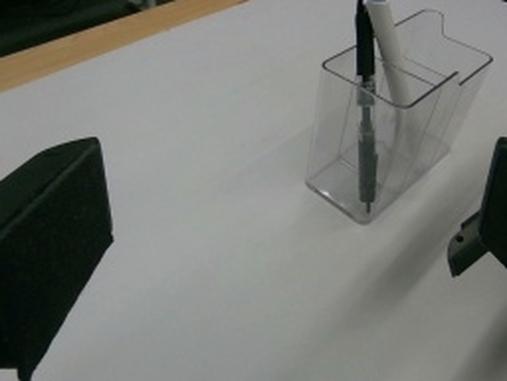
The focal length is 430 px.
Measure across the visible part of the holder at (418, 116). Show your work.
Real size ≈ 15.5 cm
Edges: (314, 192), (444, 37)
Size in pixels = √((444 − 314)² + (192 − 37)²) = 202 px
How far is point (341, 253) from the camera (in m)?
0.290
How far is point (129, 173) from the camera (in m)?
0.337
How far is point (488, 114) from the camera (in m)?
0.405
